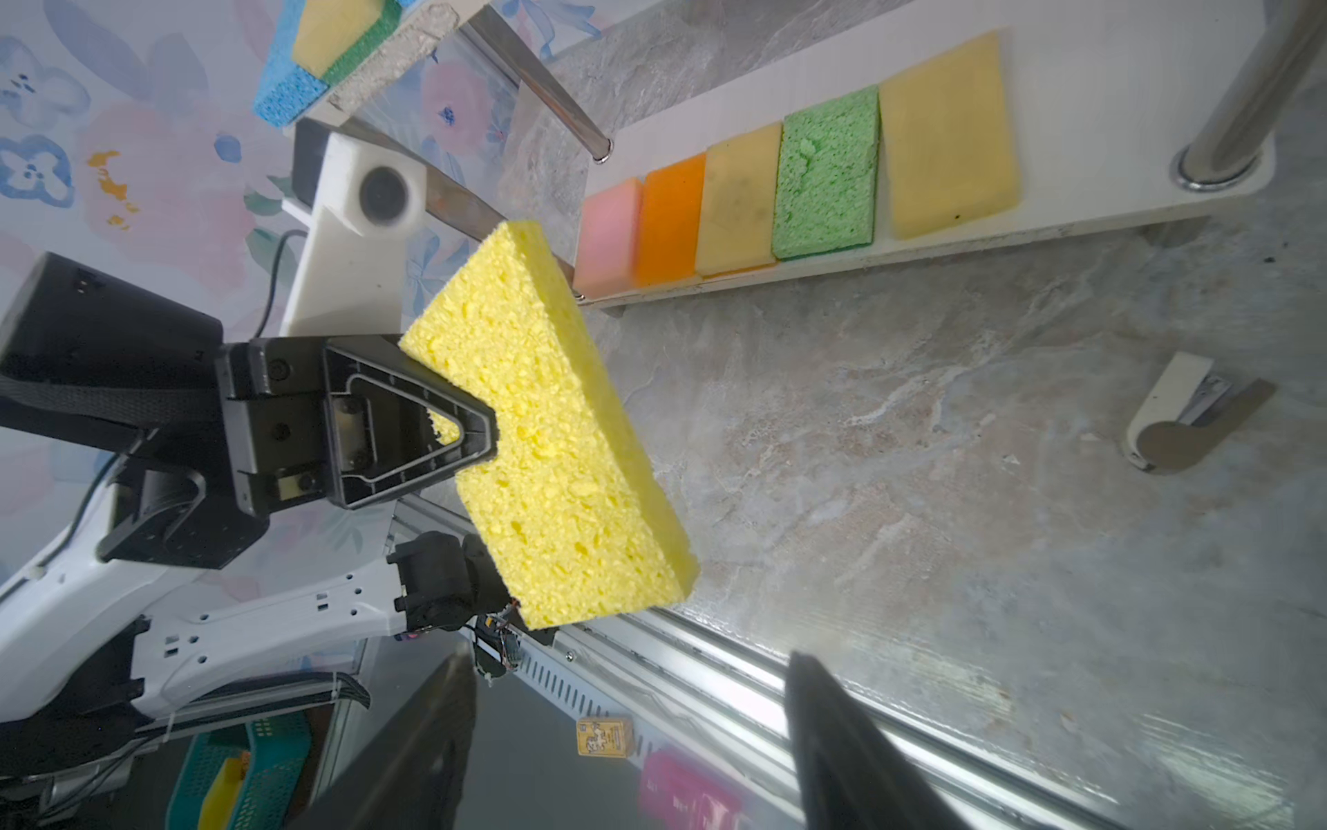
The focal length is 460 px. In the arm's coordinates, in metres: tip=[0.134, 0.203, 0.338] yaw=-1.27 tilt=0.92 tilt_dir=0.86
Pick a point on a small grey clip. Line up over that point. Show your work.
Small grey clip: pixel (1184, 413)
Where the gripper would land: (883, 595)
Gap right in the image ≈ 0.172 m
Gap up in the image ≈ 0.102 m
Image right, in the arm's axes = (cos(yaw), sin(yaw)) = (cos(-1.27), sin(-1.27)) = (0.296, -0.955)
Image up, in the arm's axes = (-sin(yaw), cos(yaw)) = (0.955, 0.296)
Move = gap right · image right + gap up · image up = 0.172 · (0.296, -0.955) + 0.102 · (0.955, 0.296) = (0.148, -0.134) m
Goal = tip + move = (0.134, 0.203) + (0.148, -0.134) = (0.282, 0.069) m
Distance to move = √(0.148² + (-0.134)²) = 0.200 m
Lined up before the move (within 0.02 m)? 0.200 ≥ 0.02, so no
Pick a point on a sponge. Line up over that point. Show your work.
Sponge: pixel (547, 431)
Where the gripper would land: (883, 595)
Gap right in the image ≈ -0.048 m
Gap up in the image ≈ 0.060 m
Image right, in the arm's axes = (cos(yaw), sin(yaw)) = (cos(-1.27), sin(-1.27)) = (0.296, -0.955)
Image up, in the arm's axes = (-sin(yaw), cos(yaw)) = (0.955, 0.296)
Move = gap right · image right + gap up · image up = -0.048 · (0.296, -0.955) + 0.060 · (0.955, 0.296) = (0.043, 0.064) m
Goal = tip + move = (0.134, 0.203) + (0.043, 0.064) = (0.177, 0.267) m
Distance to move = √(0.043² + 0.064²) = 0.077 m
Lined up before the move (within 0.02 m)? 0.077 ≥ 0.02, so no
